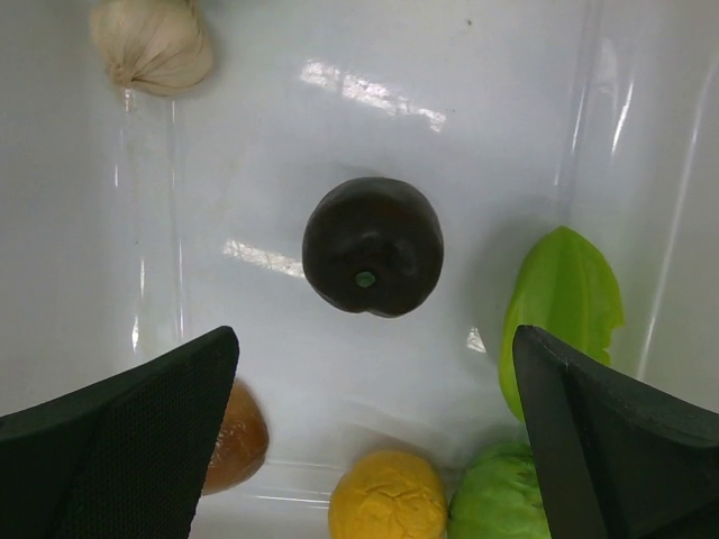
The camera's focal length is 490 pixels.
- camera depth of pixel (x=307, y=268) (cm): 20.7
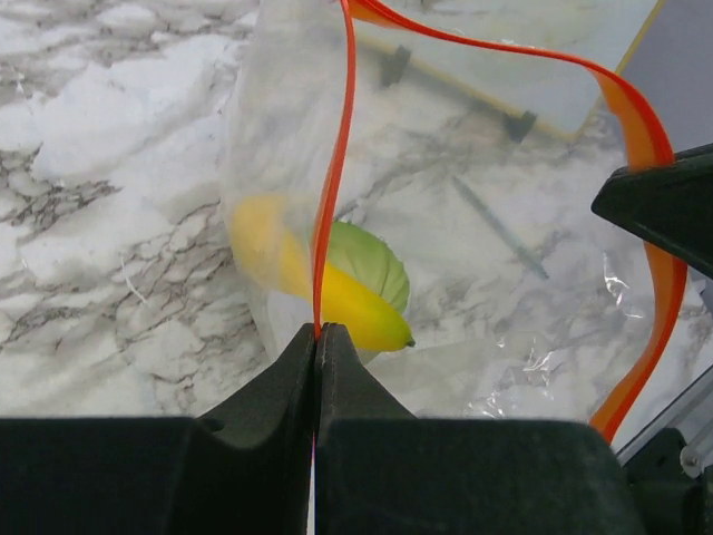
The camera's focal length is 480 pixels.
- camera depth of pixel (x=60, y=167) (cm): 32.5
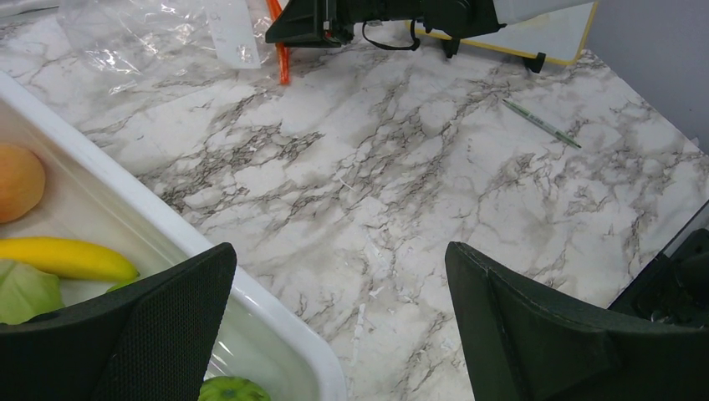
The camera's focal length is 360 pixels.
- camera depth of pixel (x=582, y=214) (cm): 49.5
